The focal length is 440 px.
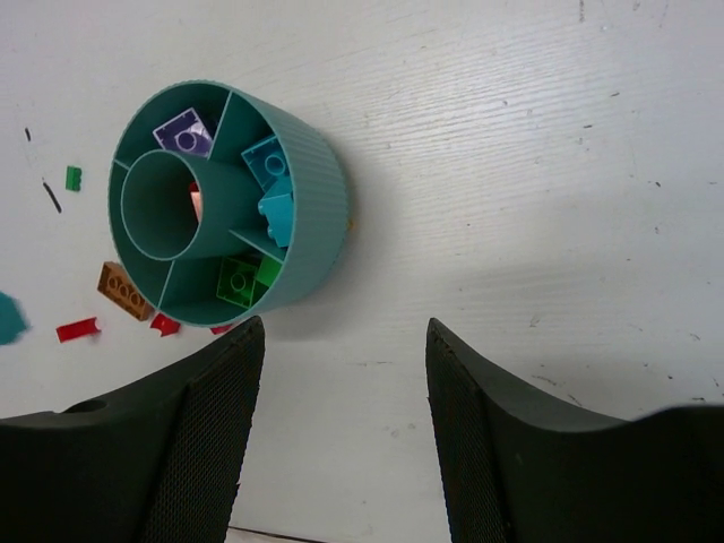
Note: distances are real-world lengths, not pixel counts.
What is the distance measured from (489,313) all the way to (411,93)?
0.527ft

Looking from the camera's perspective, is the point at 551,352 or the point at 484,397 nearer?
the point at 484,397

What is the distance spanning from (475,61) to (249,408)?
261mm

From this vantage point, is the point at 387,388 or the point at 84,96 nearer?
the point at 387,388

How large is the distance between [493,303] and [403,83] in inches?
6.46

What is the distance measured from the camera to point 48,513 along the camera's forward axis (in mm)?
53

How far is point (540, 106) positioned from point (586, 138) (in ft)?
0.113

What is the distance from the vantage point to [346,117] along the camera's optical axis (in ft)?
1.066

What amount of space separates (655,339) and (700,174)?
0.098 m

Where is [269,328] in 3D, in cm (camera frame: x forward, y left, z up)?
(37.2, 7.8, -4.2)

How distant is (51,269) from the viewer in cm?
47.7

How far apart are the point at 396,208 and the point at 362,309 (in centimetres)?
8.0

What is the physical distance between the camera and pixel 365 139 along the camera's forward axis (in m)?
0.321

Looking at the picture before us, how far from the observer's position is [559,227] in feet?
0.912

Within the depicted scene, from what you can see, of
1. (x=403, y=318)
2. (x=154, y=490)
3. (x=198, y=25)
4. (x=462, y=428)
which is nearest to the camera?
(x=154, y=490)

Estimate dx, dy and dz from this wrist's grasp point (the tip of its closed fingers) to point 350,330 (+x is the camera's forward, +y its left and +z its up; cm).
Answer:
(19.4, 0.3, -2.4)

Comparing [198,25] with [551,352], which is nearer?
[551,352]

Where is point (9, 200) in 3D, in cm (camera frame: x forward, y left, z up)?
(49.1, 39.6, 8.7)

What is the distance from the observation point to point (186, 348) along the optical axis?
0.412 metres

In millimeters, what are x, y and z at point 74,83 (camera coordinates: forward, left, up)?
(431, 284, 192)

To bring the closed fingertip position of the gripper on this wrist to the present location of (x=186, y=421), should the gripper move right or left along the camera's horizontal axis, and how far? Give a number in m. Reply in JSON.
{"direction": "left", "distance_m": 0.027}

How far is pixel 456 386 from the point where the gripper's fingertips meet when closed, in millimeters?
58

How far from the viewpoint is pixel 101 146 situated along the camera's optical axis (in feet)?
1.399

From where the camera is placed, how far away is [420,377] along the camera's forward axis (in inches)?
12.80

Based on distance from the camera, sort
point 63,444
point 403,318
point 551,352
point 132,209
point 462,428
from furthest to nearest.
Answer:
point 403,318 → point 551,352 → point 132,209 → point 462,428 → point 63,444

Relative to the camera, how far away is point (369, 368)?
1.117 ft

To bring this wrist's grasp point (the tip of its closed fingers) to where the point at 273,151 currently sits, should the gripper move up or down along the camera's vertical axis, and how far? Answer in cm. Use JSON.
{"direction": "up", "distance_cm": 9.5}
